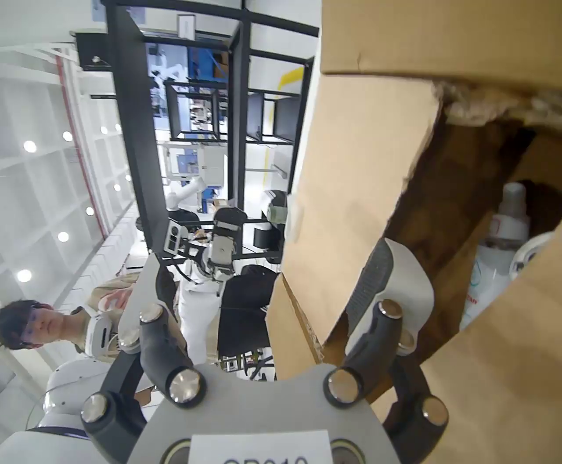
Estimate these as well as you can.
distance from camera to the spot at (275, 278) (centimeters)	104
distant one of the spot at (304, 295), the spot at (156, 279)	spot at (304, 295)
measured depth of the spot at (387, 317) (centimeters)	7
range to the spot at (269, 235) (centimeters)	148
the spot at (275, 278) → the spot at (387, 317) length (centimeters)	99
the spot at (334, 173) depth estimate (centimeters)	15
